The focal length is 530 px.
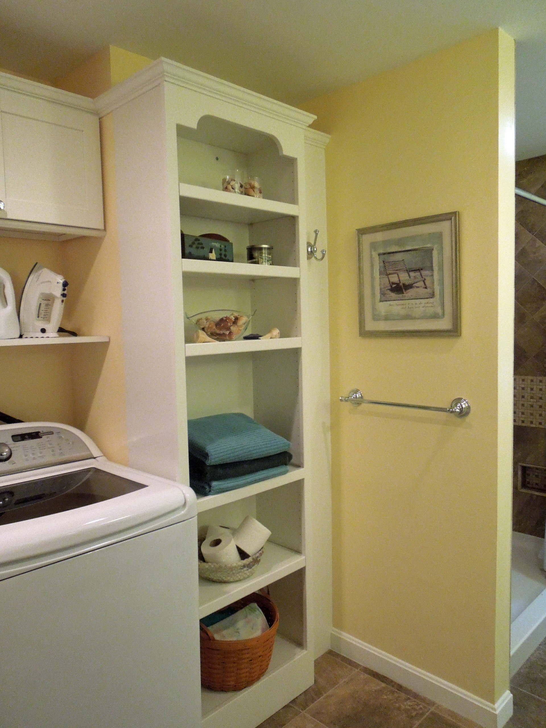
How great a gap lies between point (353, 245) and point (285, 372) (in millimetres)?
587

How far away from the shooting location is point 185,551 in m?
1.44

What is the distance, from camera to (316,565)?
2.22 meters

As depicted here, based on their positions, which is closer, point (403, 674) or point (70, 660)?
point (70, 660)

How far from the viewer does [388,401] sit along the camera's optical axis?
207cm

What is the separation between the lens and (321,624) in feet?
7.44

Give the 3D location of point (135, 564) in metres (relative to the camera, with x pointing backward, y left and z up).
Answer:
(-1.32, 0.34, -0.50)

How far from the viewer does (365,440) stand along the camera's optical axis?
2.15m

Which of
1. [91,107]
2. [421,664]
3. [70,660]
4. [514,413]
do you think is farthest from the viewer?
[514,413]

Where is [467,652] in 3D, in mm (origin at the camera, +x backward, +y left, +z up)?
(-1886, -687, -1020)

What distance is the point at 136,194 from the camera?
162cm

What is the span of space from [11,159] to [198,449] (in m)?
1.02

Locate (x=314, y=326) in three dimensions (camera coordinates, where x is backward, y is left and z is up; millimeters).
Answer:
(-2186, -171, 155)

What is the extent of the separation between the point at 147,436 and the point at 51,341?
0.41m

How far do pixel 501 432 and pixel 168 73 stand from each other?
1.51 m

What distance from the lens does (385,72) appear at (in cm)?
197

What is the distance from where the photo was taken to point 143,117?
1564 mm

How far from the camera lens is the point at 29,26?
1577 millimetres

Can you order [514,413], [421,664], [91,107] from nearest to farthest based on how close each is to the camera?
1. [91,107]
2. [421,664]
3. [514,413]

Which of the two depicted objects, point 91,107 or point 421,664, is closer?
point 91,107

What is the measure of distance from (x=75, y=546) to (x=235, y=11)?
1525 millimetres

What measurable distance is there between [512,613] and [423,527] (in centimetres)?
74

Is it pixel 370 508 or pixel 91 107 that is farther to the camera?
pixel 370 508
